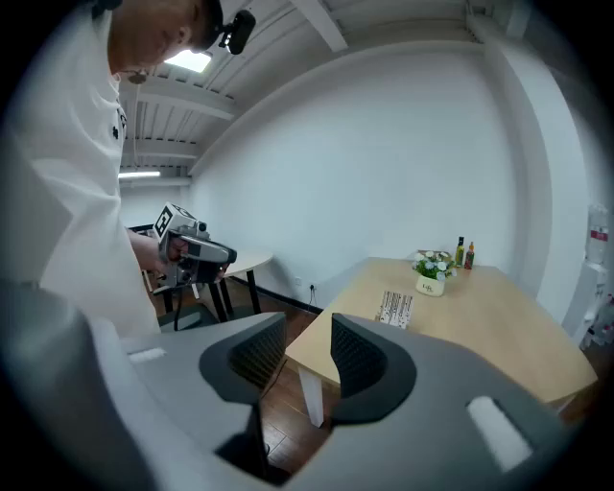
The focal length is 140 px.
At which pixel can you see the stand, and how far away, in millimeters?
[393, 310], 363 millimeters

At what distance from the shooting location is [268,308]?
1.801m

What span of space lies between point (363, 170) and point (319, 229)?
660 millimetres

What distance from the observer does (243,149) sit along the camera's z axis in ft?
6.139

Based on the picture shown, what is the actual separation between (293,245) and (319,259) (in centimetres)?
36.6

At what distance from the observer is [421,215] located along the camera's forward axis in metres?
0.890

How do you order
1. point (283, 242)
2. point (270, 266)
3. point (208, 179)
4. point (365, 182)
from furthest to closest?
point (208, 179), point (270, 266), point (283, 242), point (365, 182)

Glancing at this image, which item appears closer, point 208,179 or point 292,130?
point 292,130

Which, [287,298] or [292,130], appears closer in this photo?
[292,130]

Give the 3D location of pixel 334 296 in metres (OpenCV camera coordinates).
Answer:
(0.268, 0.560, 1.439)

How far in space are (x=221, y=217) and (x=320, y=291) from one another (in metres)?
2.349

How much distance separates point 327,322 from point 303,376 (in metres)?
0.187

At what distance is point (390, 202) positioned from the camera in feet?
3.280

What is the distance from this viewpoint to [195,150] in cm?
266.0

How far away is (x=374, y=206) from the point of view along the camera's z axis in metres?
1.075

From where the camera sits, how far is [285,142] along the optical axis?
1.432 meters

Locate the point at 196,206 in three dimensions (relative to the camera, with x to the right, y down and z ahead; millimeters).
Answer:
(-3215, -1039, 3482)

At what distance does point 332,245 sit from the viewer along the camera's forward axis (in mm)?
1351
